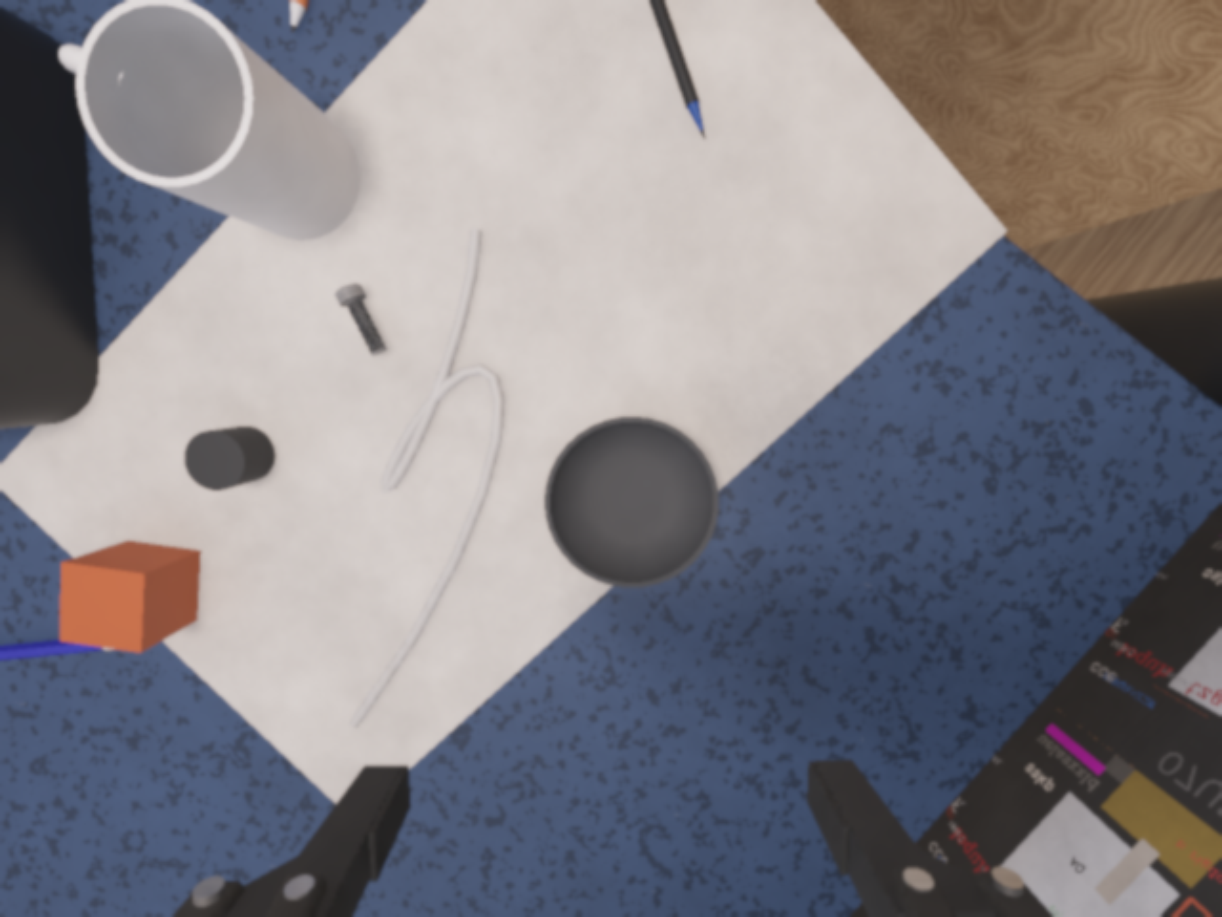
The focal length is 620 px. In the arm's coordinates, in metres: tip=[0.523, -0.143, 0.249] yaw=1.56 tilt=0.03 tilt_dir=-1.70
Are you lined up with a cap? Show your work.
Cap: at (230, 457)
Going straight down, the gripper lands at: (618, 534)
Offset right in the image: about -0.209 m
Offset up in the image: about 0.050 m
Image right, in the arm's axes = (cos(yaw), sin(yaw)) = (cos(1.56), sin(1.56)) = (0.011, 1.000)
Image up, in the arm's axes = (-sin(yaw), cos(yaw)) = (-1.000, 0.011)
Move = offset right * image right + offset up * image up = -0.209 * (0.011, 1.000) + 0.050 * (-1.000, 0.011) = (-0.052, -0.208) m
Goal = tip + move = (0.523, -0.143) + (-0.052, -0.208) = (0.471, -0.351) m
Length of the move = sqrt((-0.052)^2 + (-0.208)^2) = 0.214 m
Lined up (within 0.02 m)? 0.214 >= 0.02, so no
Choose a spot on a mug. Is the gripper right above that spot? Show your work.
Mug: at (191, 115)
Going straight down, the gripper lands at: (618, 534)
Offset right in the image: about -0.204 m
Offset up in the image: about 0.218 m
Image right, in the arm's axes = (cos(yaw), sin(yaw)) = (cos(1.56), sin(1.56)) = (0.011, 1.000)
Image up, in the arm's axes = (-sin(yaw), cos(yaw)) = (-1.000, 0.011)
Move = offset right * image right + offset up * image up = -0.204 * (0.011, 1.000) + 0.218 * (-1.000, 0.011) = (-0.220, -0.202) m
Goal = tip + move = (0.523, -0.143) + (-0.220, -0.202) = (0.303, -0.345) m
Length of the move = sqrt((-0.220)^2 + (-0.202)^2) = 0.299 m
Lined up (within 0.02 m)? 0.299 >= 0.02, so no
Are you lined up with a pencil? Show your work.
Pencil: at (42, 650)
Going straight down, the gripper lands at: (618, 534)
Offset right in the image: about -0.349 m
Offset up in the image: about -0.071 m
Image right, in the arm's axes = (cos(yaw), sin(yaw)) = (cos(1.56), sin(1.56)) = (0.011, 1.000)
Image up, in the arm's axes = (-sin(yaw), cos(yaw)) = (-1.000, 0.011)
Move = offset right * image right + offset up * image up = -0.349 * (0.011, 1.000) + (-0.071) * (-1.000, 0.011) = (0.067, -0.350) m
Goal = tip + move = (0.523, -0.143) + (0.067, -0.350) = (0.590, -0.493) m
Length of the move = sqrt(0.067^2 + (-0.350)^2) = 0.356 m
Lined up (within 0.02 m)? 0.356 >= 0.02, so no
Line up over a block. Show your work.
Block: at (128, 595)
Going straight down, the gripper lands at: (618, 534)
Offset right in the image: about -0.261 m
Offset up in the image: about -0.023 m
Image right, in the arm's axes = (cos(yaw), sin(yaw)) = (cos(1.56), sin(1.56)) = (0.011, 1.000)
Image up, in the arm's axes = (-sin(yaw), cos(yaw)) = (-1.000, 0.011)
Move = offset right * image right + offset up * image up = -0.261 * (0.011, 1.000) + (-0.023) * (-1.000, 0.011) = (0.020, -0.261) m
Goal = tip + move = (0.523, -0.143) + (0.020, -0.261) = (0.543, -0.404) m
Length of the move = sqrt(0.020^2 + (-0.261)^2) = 0.262 m
Lined up before moving (within 0.02 m)? 0.262 >= 0.02, so no
